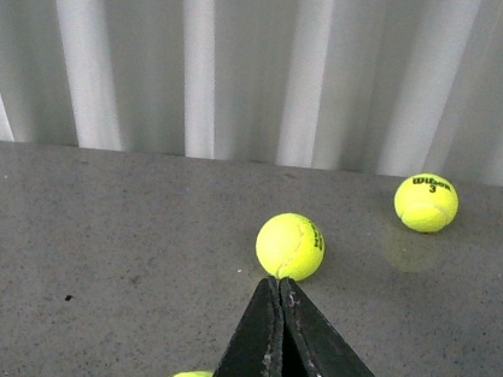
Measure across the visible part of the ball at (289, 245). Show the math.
Physical span ≈ 6.7 cm
Edges: (256, 240), (325, 252)
Span in pixels = √((325 − 256)² + (252 − 240)²) = 70 px
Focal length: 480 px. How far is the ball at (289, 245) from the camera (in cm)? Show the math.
Depth = focal length × physical span / span in pixels = 480 × 6.7 / 70 = 45.9 cm
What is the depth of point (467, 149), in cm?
66.3
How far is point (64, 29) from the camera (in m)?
0.600
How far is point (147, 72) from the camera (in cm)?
64.2
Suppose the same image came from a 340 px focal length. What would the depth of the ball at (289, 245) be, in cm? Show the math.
Depth = focal length × physical span / span in pixels = 340 × 6.7 / 70 = 32.5 cm
